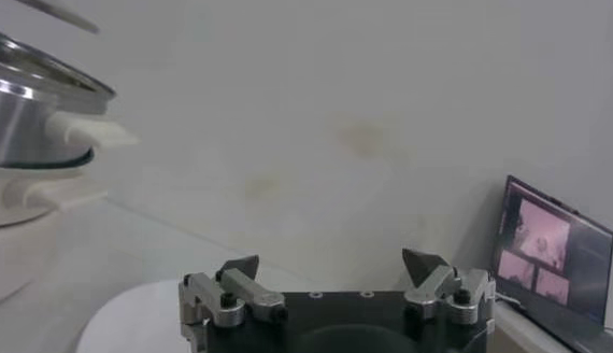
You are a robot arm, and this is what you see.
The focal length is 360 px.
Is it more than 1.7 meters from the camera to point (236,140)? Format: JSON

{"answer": false}

